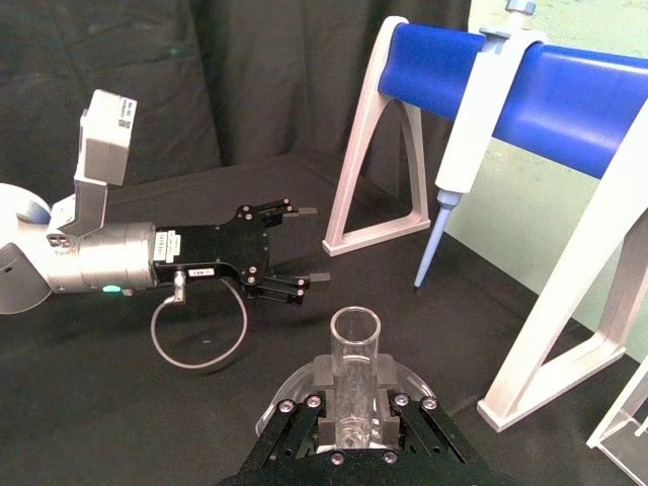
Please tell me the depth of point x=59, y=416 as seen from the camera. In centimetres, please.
Maybe 34 centimetres.
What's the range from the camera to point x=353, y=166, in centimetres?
Point x=353, y=166 sits about 47 centimetres away.
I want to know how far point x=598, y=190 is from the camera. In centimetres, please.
Estimated at 24 centimetres.
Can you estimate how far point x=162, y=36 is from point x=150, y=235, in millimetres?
They're about 424 millimetres apart.
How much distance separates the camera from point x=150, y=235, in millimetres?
333 millimetres from the camera.
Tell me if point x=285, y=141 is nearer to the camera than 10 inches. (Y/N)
N
